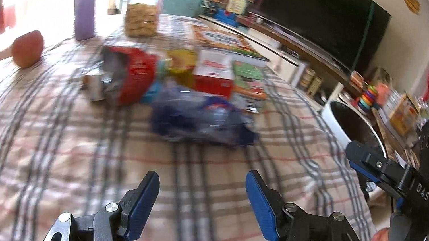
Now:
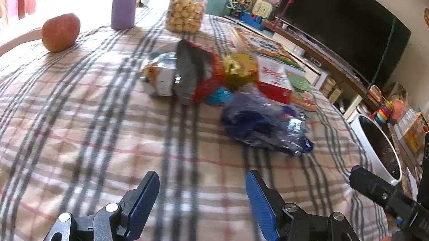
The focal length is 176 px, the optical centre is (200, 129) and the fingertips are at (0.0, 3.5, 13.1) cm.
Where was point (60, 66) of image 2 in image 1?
[25, 82]
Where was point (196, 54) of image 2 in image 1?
[124, 57]
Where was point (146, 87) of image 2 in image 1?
[86, 94]
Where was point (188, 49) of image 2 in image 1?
[116, 53]
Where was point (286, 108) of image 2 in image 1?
[213, 98]
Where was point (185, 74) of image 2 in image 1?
[111, 78]
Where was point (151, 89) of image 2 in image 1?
[89, 96]
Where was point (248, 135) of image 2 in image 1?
[169, 130]
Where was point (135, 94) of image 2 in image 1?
[78, 101]
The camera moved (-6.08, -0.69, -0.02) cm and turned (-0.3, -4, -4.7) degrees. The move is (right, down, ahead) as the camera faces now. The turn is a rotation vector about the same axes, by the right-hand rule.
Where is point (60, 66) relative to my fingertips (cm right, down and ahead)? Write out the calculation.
Match in image 1: (25, 82)
Lens distortion: too large to triangulate
Depth: about 19.5 cm
Right of the camera: about -21.8 cm
Down from the camera: about -9.7 cm
Offset = (right, down, depth) - fingertips = (-21.8, -9.7, 19.5) - (0.0, 3.5, 13.1) = (-21.8, -13.2, 6.4) cm
Between the fingers? no
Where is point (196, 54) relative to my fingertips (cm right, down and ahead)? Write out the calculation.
Match in image 1: (124, 57)
Lens distortion: too large to triangulate
Depth: about 14.9 cm
Right of the camera: about -0.3 cm
Down from the camera: about -6.8 cm
Offset = (right, down, depth) - fingertips = (-0.3, -6.8, 14.9) - (0.0, 3.5, 13.1) = (-0.3, -10.3, 1.8) cm
Between the fingers? no
